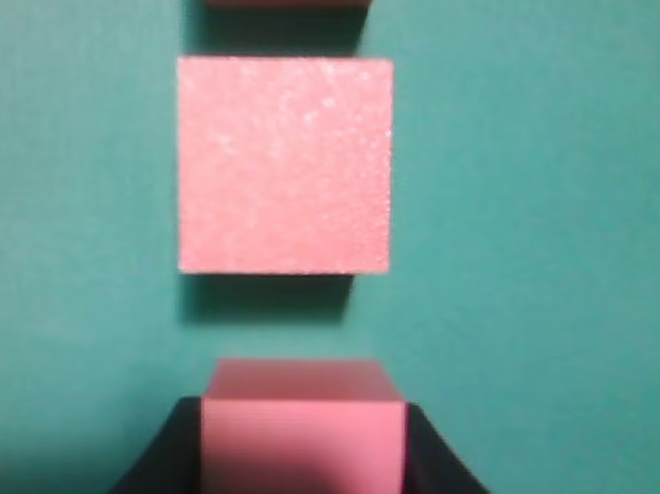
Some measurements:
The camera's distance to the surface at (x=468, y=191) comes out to 13cm.
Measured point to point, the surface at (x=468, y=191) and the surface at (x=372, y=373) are 4cm apart.
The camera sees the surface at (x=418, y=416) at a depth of 11cm.
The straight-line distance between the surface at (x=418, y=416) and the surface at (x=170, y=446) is 4cm.
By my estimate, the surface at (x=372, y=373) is 12cm from the camera.
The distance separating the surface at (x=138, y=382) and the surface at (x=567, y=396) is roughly 8cm.
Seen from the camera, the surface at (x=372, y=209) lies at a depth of 10cm.
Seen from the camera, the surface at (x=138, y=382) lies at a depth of 12cm.
